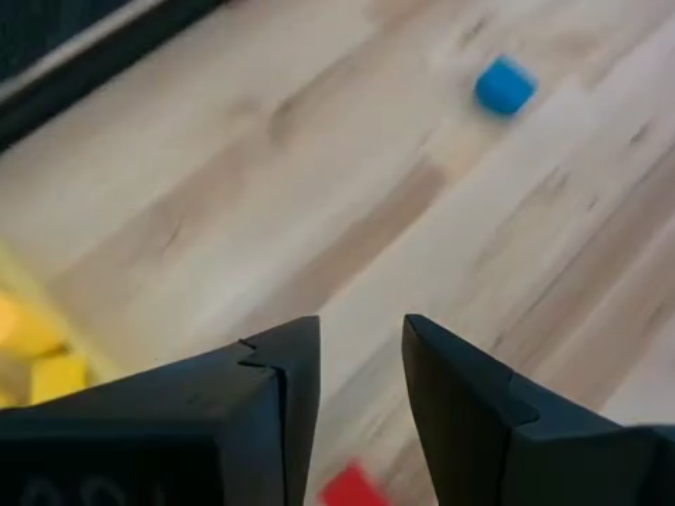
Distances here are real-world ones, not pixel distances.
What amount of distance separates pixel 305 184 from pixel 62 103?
18.2 cm

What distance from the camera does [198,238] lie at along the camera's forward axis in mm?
303

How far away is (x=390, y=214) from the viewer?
1.069 feet

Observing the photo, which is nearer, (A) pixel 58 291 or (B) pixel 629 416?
(A) pixel 58 291

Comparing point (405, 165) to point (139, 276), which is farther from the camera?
point (405, 165)

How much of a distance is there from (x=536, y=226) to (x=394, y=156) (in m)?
0.116

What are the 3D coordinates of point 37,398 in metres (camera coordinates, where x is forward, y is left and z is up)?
(0.248, 0.170, -0.082)

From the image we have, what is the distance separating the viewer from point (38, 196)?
0.297m

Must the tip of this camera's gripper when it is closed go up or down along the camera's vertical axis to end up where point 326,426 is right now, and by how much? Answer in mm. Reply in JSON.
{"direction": "down", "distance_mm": 87}

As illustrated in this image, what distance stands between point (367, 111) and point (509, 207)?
12.7cm

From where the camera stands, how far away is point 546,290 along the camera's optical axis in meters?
0.325

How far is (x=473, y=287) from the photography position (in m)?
0.319

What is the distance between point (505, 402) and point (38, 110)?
13.88 inches

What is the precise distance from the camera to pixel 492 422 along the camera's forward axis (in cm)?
6.2

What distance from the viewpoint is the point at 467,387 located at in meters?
0.070

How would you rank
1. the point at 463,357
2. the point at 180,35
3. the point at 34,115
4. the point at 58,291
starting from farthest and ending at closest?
1. the point at 180,35
2. the point at 34,115
3. the point at 58,291
4. the point at 463,357

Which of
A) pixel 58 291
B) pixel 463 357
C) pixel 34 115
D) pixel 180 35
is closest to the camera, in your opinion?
pixel 463 357

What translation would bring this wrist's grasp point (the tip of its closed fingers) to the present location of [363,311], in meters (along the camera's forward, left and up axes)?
(0.194, -0.011, -0.019)

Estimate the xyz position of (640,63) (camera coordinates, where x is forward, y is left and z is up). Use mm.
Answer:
(395, -256, 160)

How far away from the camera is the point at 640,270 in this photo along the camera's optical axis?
33.9 cm

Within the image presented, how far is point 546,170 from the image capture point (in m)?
0.353

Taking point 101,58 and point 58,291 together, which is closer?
point 58,291

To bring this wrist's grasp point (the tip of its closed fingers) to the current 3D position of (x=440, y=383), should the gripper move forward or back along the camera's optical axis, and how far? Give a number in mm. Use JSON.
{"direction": "back", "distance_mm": 30}

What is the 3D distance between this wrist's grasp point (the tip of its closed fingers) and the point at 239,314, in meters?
0.197

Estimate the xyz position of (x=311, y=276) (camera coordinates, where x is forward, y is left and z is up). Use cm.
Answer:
(30.6, 1.8, -1.6)

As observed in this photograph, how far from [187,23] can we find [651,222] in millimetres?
385

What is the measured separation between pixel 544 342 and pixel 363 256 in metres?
0.137
